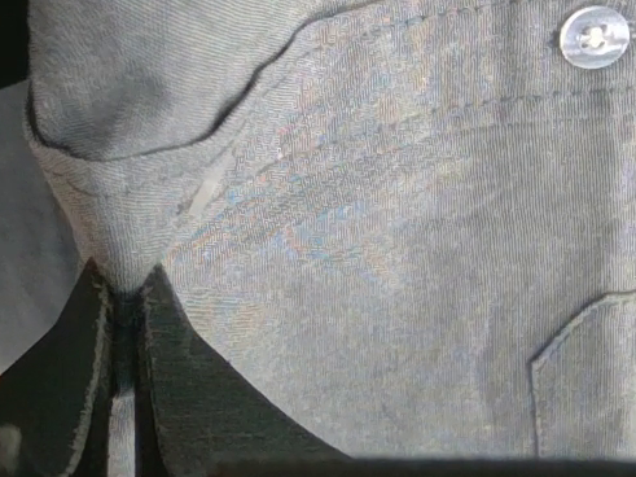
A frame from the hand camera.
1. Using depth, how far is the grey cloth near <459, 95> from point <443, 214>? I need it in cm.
They're about 3.0 centimeters apart.
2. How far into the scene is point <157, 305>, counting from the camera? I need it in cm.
Its depth is about 11.9 centimeters.
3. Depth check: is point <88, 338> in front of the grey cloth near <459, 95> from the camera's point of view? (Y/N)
Y
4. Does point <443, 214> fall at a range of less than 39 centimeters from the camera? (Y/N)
Y
